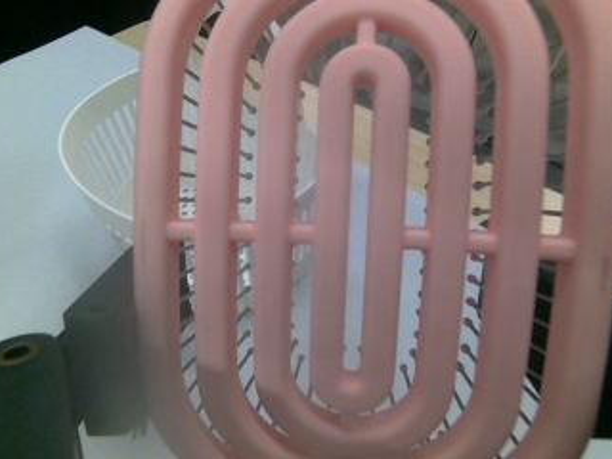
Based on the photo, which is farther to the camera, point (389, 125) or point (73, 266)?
point (73, 266)

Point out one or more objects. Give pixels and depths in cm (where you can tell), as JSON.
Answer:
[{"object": "pink hairbrush", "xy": [370, 230]}, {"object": "white basket", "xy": [106, 159], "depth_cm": 27.9}]

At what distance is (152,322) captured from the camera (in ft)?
0.227

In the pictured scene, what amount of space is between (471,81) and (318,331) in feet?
0.147

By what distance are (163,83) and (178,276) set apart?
3.2 cm

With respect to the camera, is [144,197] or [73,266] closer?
[144,197]

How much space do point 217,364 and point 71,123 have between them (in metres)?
0.229

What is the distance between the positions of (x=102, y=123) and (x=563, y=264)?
0.909ft

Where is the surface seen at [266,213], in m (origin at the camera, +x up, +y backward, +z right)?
(0.003, -0.064, -0.006)

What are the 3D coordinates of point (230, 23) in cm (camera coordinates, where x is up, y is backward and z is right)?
(3.2, -6.4, -1.2)

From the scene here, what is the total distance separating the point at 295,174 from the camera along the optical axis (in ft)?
0.215

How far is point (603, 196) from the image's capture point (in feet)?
0.203

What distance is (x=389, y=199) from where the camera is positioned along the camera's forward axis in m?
0.064

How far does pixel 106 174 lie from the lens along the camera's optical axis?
28.1 cm

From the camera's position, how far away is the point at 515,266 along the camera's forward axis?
0.063 metres

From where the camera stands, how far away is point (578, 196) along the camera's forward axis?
0.204 feet

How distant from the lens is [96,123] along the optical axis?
0.263 m
